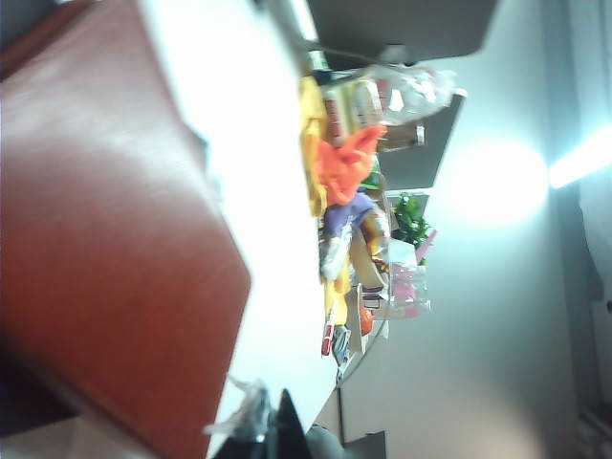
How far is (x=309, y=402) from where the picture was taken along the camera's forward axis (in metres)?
0.73

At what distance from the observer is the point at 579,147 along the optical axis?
14.762ft

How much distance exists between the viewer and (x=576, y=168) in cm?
441.8

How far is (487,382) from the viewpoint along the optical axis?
4735 mm

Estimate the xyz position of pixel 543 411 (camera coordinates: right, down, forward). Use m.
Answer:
(2.497, 1.972, 4.748)

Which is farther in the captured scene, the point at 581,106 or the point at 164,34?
the point at 581,106

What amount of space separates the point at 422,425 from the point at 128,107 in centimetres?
528.2

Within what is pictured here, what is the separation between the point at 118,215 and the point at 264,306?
1.160 ft

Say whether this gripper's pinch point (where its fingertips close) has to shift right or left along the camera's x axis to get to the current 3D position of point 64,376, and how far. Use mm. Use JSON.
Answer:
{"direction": "left", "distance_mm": 80}

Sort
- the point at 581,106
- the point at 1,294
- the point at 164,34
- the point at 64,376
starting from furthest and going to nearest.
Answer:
the point at 581,106 > the point at 164,34 > the point at 64,376 > the point at 1,294

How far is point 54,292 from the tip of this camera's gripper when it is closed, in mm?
101

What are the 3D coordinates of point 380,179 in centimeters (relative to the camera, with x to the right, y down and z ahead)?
(15.4, -12.0, 101.2)

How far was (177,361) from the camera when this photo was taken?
0.23 meters

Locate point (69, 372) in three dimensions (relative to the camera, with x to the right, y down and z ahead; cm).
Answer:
(-8.9, 5.1, 15.8)

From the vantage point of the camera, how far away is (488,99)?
15.201 feet

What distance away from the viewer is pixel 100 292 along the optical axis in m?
0.17

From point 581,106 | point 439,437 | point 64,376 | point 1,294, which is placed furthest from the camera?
point 439,437

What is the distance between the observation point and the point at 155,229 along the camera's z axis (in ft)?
0.70

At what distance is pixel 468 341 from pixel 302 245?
4.48 metres

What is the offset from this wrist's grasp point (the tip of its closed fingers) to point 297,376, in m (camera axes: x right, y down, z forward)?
(-0.016, 0.185, 0.571)

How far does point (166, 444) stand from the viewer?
0.717ft

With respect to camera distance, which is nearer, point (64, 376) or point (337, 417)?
point (64, 376)

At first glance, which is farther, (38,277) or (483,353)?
(483,353)

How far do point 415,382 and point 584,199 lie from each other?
2.62m

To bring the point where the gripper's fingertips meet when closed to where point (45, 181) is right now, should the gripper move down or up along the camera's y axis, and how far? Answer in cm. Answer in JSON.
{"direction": "up", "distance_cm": 5.5}

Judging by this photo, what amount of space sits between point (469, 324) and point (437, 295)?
0.46 m

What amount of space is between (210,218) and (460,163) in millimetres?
4720
